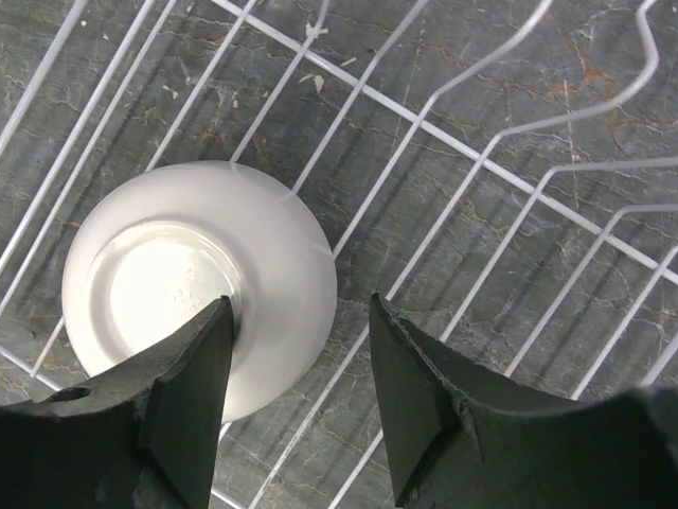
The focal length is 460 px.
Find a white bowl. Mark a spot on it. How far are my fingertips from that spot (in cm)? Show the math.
Where the fingertips would meet: at (301, 307), depth ≈ 15.0 cm
White bowl: at (200, 233), depth ≈ 14.8 cm
Ahead = object depth − fingertip depth = 14.8 − 15.0 = -0.2 cm
Right of the fingertips ≈ -3.2 cm
Down from the fingertips ≈ -2.4 cm
Distance = √(ahead² + right² + down²) = √((-0.2)² + (-3.2)² + (-2.4)²) = 4.0 cm
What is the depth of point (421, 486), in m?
0.083
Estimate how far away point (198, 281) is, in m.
0.152
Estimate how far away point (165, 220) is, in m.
0.149
